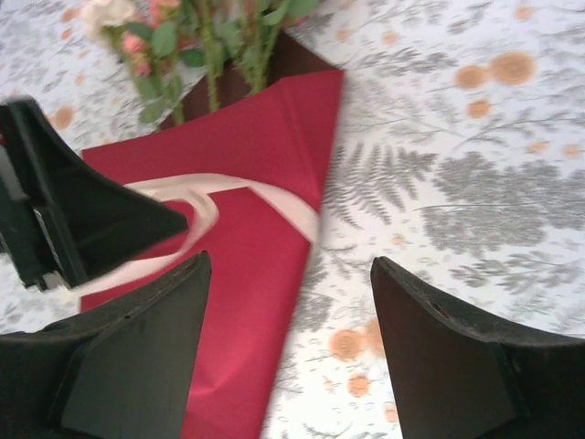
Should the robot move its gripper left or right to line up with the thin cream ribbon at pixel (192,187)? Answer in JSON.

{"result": "left"}

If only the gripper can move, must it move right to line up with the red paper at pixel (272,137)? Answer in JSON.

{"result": false}

